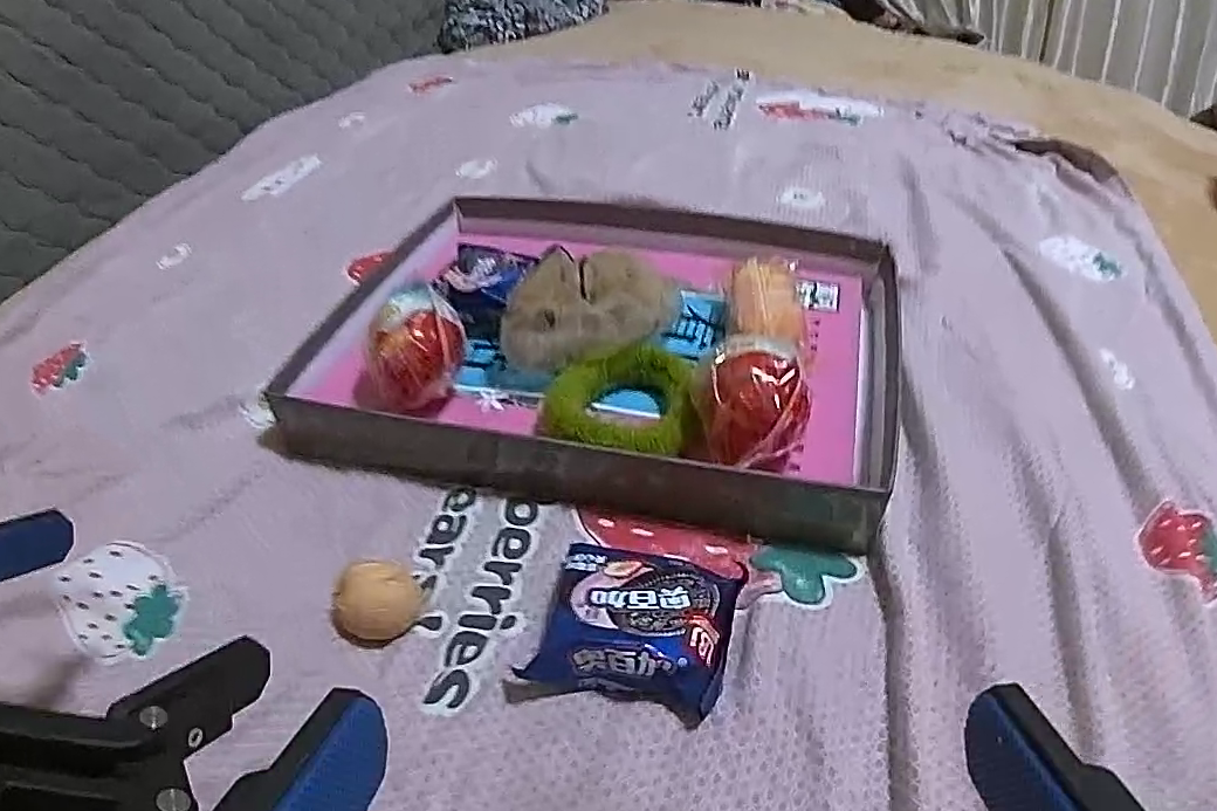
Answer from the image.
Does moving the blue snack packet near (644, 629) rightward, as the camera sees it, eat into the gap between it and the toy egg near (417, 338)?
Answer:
no
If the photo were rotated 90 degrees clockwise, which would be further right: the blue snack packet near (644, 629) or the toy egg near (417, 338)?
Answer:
the toy egg
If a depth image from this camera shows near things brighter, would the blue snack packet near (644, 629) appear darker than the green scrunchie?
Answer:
no
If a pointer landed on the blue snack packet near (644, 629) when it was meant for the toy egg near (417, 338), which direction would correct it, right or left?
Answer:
left
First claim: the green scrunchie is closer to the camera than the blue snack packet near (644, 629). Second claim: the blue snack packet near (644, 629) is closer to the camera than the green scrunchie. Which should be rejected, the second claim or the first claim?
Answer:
the first claim
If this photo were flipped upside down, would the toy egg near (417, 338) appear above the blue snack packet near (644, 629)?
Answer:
no
